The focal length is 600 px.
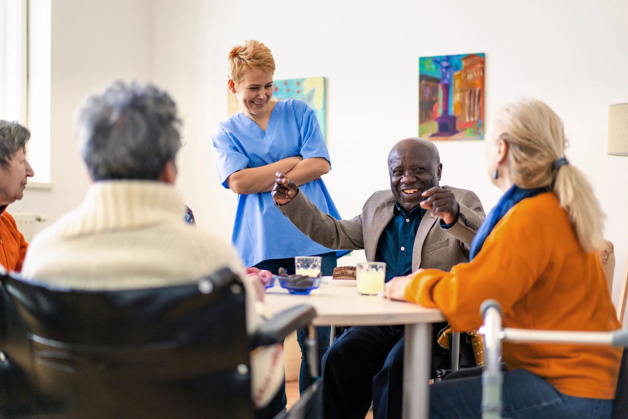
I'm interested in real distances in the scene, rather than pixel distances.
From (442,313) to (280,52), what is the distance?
3878mm

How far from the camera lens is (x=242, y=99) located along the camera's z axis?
2678 mm

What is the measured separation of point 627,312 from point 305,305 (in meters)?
3.51

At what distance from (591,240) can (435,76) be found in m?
3.30

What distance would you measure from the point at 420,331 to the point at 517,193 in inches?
16.8

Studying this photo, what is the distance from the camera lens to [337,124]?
186 inches

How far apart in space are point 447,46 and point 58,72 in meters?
2.87

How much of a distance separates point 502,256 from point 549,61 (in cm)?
335

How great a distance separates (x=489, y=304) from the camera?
3.48ft

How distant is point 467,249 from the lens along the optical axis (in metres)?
2.06

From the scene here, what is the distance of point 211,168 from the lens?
5137 millimetres

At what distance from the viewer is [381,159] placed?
15.2 feet

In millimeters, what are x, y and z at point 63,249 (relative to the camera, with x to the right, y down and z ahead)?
(-412, 65, 980)

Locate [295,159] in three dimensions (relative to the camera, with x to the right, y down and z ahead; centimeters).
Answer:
(-8, -22, 264)

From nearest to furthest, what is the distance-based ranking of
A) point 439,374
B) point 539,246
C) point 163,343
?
point 163,343 < point 539,246 < point 439,374

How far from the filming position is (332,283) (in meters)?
1.94

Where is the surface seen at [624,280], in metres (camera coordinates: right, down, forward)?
(1.91, 0.44, 3.66)

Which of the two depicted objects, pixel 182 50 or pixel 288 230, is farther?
pixel 182 50

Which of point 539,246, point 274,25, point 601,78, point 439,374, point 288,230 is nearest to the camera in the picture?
point 539,246

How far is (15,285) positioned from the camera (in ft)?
3.15

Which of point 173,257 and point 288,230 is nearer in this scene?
point 173,257

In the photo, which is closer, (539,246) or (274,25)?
(539,246)

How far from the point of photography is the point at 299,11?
482 cm
